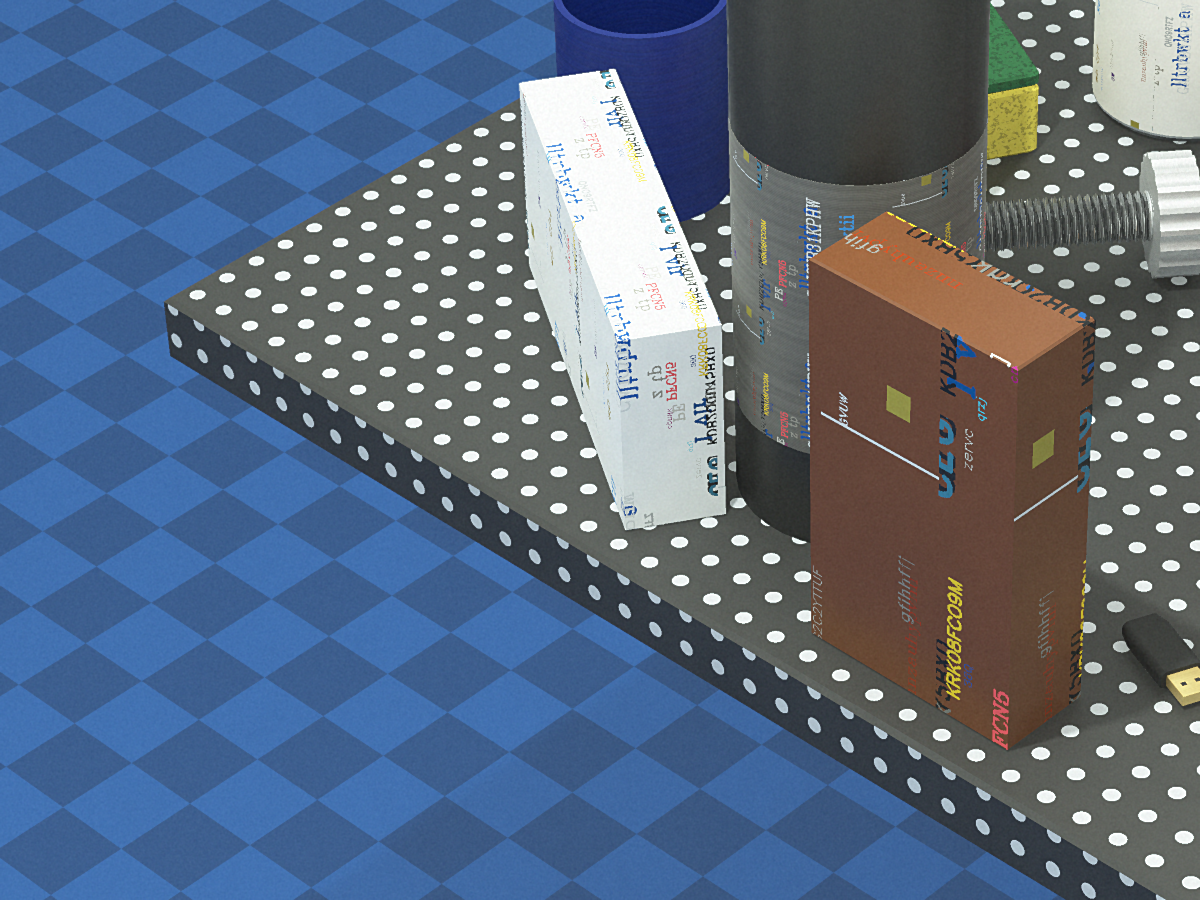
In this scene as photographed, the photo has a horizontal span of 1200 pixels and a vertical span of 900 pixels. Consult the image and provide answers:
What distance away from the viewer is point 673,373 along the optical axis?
152.1 centimetres

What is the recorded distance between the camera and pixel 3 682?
252.2cm

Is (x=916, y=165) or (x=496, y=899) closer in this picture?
(x=916, y=165)

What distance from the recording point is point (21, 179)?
293.6 cm

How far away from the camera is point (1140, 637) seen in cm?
149.0

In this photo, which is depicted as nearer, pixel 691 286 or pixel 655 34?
pixel 691 286

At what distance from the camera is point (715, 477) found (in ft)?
5.094

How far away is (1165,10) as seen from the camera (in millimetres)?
1705

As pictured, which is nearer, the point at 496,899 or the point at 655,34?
the point at 655,34

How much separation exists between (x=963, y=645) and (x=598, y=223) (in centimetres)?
22.1

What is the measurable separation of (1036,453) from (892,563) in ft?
0.282

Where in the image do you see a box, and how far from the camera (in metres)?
(949, 475), 1.412 metres

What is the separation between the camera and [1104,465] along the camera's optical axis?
157.9 centimetres

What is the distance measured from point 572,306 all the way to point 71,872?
0.889m

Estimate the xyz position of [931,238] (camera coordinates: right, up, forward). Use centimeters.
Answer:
(10.8, 6.9, 142.0)

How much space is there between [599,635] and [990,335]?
117.6 centimetres

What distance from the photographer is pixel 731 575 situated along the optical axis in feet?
5.043

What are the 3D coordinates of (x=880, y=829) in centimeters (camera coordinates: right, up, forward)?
(15.4, -20.8, 239.7)
